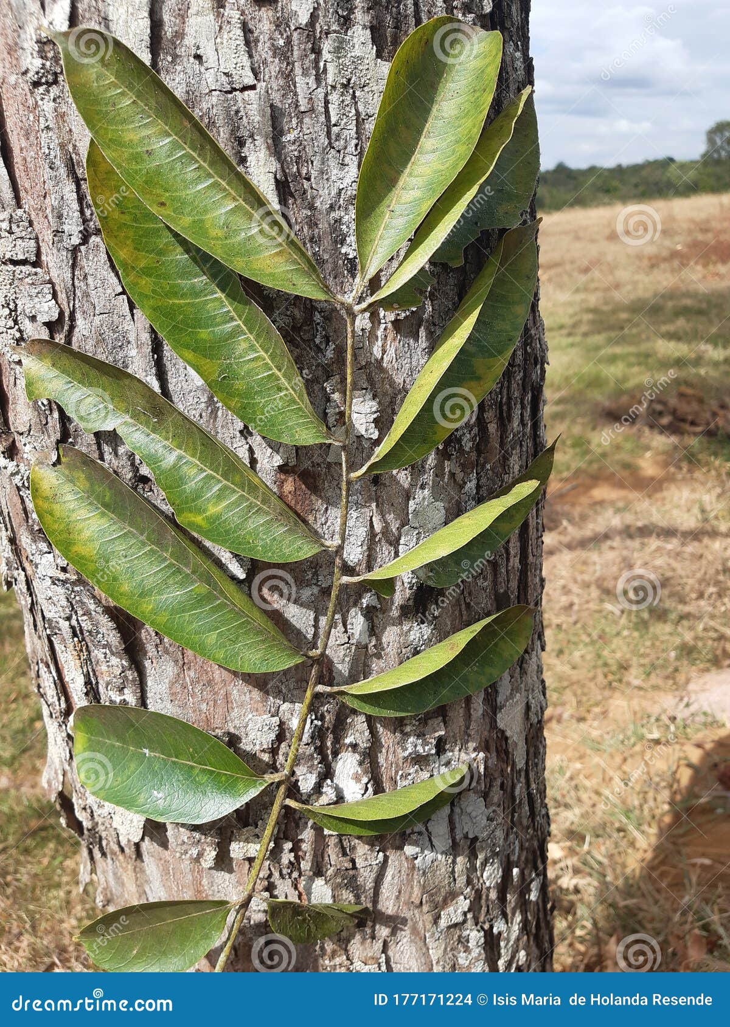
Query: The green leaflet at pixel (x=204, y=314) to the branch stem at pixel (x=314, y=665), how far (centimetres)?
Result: about 13.3 cm
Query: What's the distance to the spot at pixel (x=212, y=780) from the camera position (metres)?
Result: about 0.396 m
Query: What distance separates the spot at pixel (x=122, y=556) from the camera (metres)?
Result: about 0.376 m
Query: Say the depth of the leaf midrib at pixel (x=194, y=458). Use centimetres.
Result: about 37.1 cm
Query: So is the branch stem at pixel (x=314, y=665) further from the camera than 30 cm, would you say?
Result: yes
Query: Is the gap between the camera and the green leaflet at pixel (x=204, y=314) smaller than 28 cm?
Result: no
